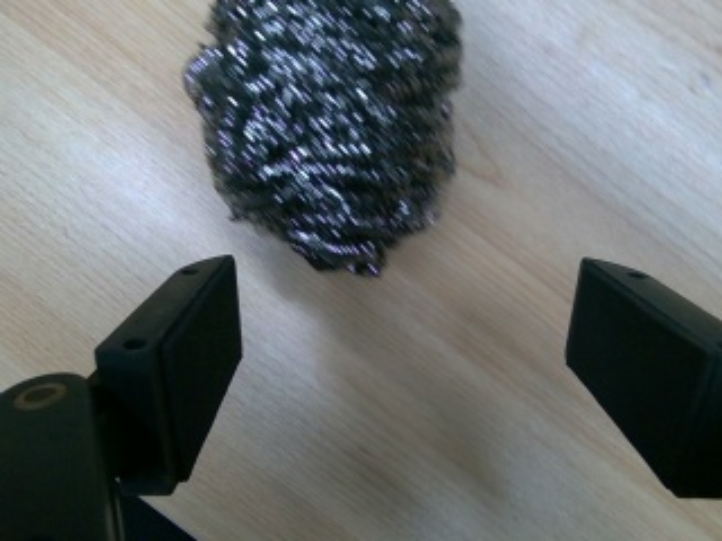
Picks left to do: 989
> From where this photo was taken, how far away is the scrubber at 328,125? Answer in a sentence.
The estimated depth of the scrubber at 328,125 from the camera is 82 millimeters.
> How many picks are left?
989 picks.
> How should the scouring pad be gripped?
Gently, as it can squash or snag.
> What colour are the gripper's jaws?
Black.
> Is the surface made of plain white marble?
No, it has a wood-grain look.
